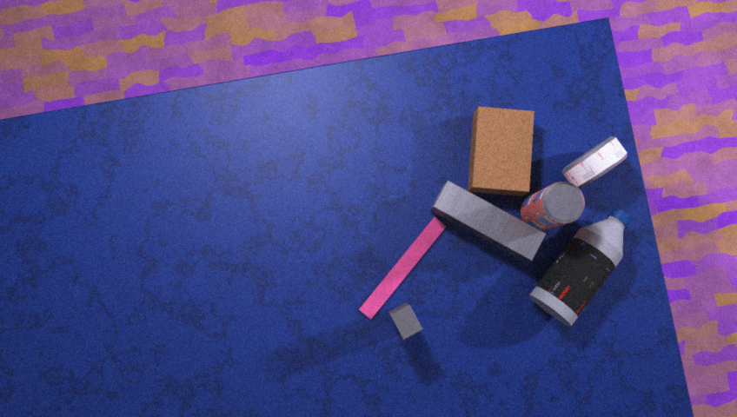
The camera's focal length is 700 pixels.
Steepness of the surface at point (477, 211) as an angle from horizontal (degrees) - 0°
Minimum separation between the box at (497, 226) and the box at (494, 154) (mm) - 8 millimetres
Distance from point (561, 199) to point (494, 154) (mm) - 130 millimetres
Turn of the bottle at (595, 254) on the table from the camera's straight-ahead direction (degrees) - 39°
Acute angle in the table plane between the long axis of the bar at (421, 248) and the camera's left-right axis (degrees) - 51°
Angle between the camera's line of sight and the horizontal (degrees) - 84°
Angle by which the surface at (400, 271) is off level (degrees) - 0°
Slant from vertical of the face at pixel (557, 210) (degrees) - 90°
